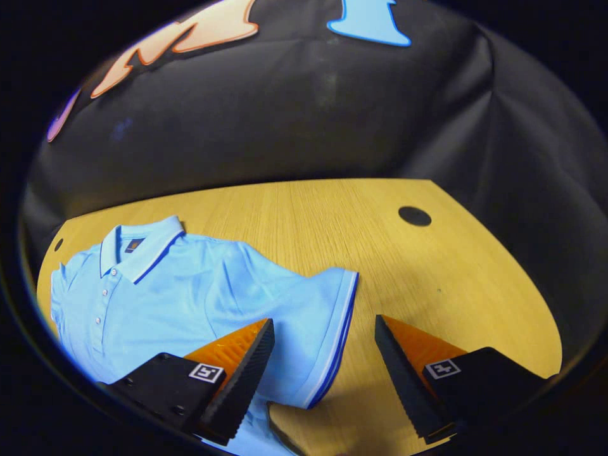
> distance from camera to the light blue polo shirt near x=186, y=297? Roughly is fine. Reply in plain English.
From where the picture was taken, the light blue polo shirt near x=186, y=297 is about 155 mm away.
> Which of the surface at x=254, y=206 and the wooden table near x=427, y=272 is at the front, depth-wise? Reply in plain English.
Measured from the camera, the closer of the surface at x=254, y=206 and the wooden table near x=427, y=272 is the wooden table near x=427, y=272.
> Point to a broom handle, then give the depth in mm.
I don't see a broom handle.
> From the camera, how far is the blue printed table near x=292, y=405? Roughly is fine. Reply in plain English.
I'd need a view that shows the blue printed table, and this one doesn't.
